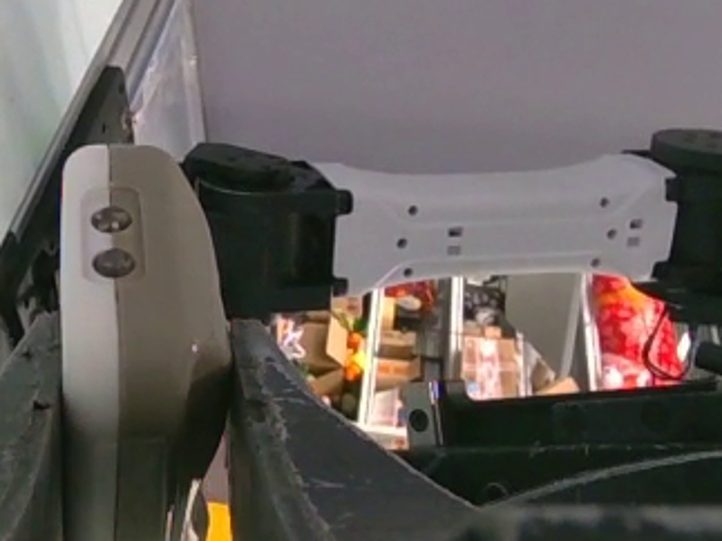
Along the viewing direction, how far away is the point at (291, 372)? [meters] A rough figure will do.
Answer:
I'd estimate 0.12 m.
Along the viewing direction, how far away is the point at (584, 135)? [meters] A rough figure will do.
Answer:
I'd estimate 0.84 m.
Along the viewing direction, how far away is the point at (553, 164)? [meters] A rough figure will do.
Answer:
I'd estimate 0.87 m.
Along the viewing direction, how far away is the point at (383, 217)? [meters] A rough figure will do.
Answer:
I'd estimate 0.51 m.
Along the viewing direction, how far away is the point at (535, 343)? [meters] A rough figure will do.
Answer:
I'd estimate 4.64 m.
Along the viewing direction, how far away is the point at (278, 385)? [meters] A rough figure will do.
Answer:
I'd estimate 0.11 m.
